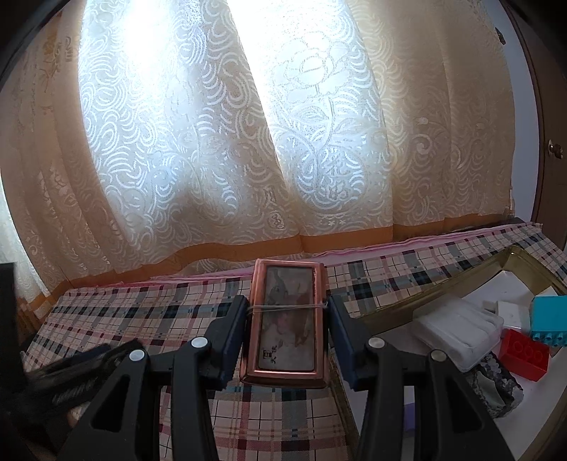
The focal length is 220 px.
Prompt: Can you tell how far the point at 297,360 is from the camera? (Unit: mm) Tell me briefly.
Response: Roughly 93 mm from the viewpoint.

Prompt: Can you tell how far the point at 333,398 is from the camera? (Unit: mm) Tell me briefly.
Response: Roughly 142 mm from the viewpoint.

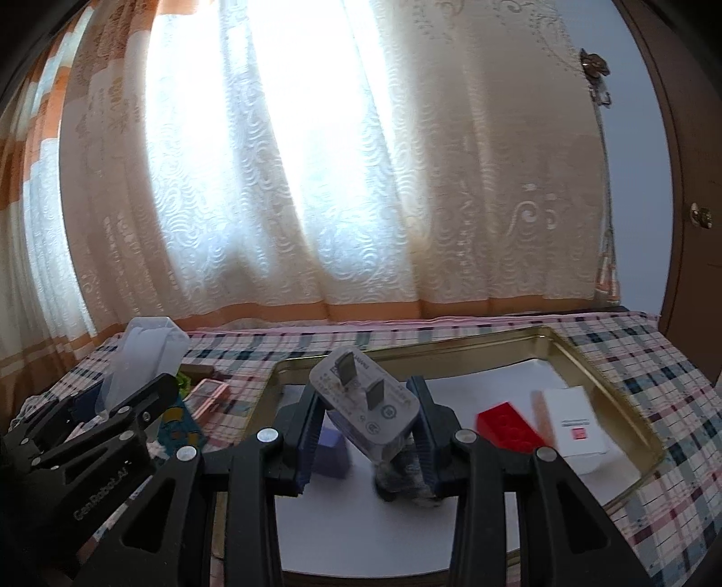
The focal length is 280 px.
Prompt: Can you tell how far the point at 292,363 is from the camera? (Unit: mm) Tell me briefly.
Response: Roughly 260 mm from the viewpoint.

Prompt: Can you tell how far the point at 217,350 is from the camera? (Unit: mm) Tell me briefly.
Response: Roughly 401 mm from the viewpoint.

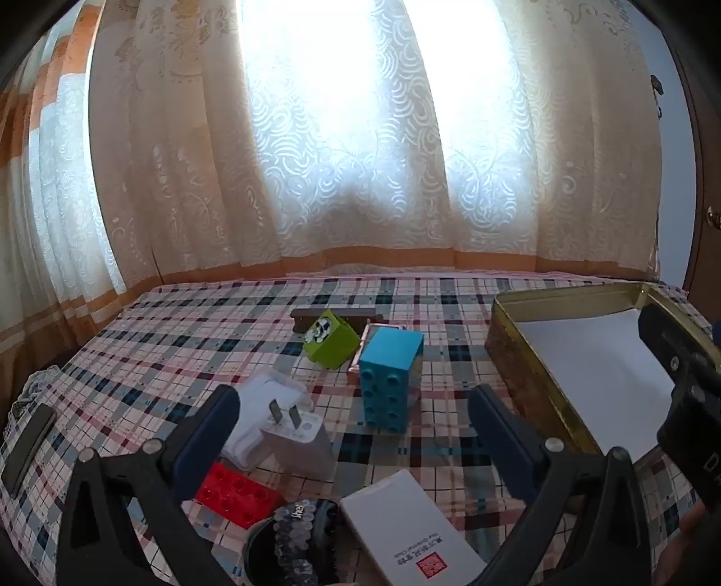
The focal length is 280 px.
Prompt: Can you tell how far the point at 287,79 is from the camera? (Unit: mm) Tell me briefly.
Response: Roughly 286 mm from the viewpoint.

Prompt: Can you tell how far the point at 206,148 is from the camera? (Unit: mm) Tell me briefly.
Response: Roughly 352 mm from the viewpoint.

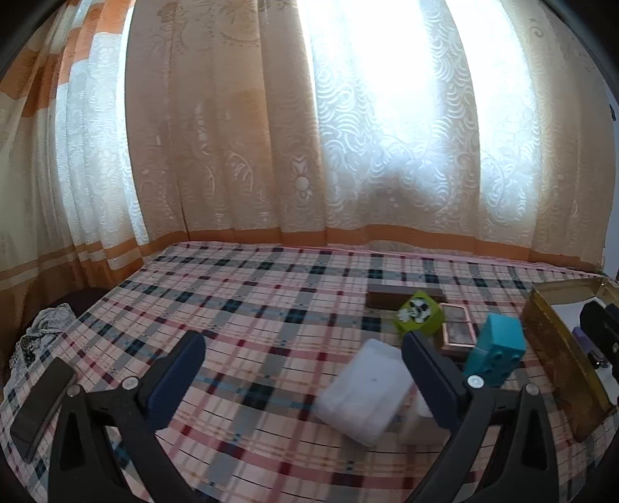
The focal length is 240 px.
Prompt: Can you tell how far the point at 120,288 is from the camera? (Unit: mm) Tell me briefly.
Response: Roughly 332 mm from the viewpoint.

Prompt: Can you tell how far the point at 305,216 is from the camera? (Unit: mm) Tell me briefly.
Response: Roughly 403 mm from the viewpoint.

